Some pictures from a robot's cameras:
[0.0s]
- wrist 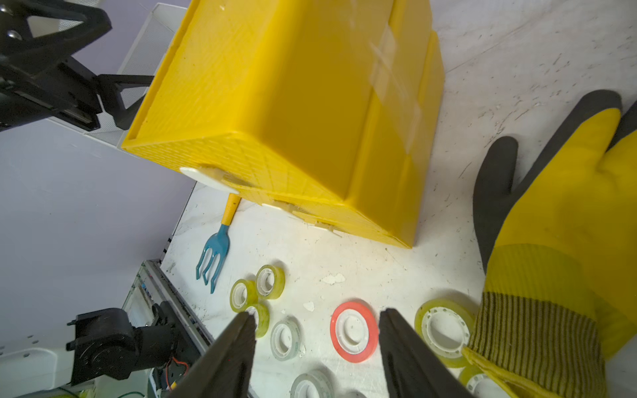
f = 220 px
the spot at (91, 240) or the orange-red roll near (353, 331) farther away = The spot at (91, 240)
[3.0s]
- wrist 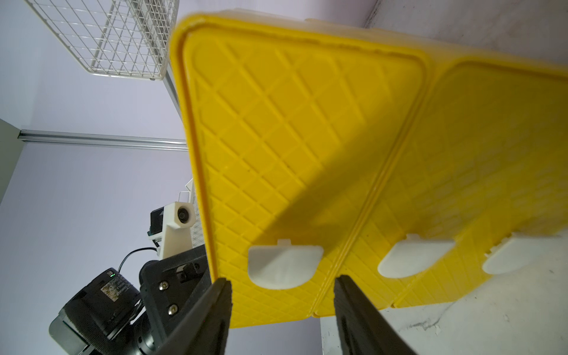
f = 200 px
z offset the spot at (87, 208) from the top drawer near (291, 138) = 56.7 centimeters
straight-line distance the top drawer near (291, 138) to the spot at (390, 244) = 8.3 centimeters
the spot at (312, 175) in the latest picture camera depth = 7.2 centimeters
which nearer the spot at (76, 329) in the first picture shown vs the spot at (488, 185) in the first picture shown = The spot at (488, 185) in the first picture shown
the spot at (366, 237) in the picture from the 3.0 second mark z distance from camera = 9.9 centimeters
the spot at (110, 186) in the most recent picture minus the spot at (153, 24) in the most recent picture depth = 33.1 centimeters
